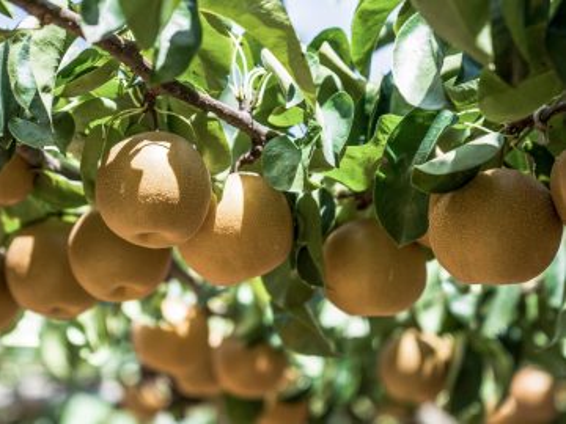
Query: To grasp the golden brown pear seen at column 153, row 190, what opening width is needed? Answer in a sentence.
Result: I'd put it at 8.0 cm.
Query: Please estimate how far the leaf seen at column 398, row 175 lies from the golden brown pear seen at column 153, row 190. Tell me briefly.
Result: About 17.9 cm, straight-line.
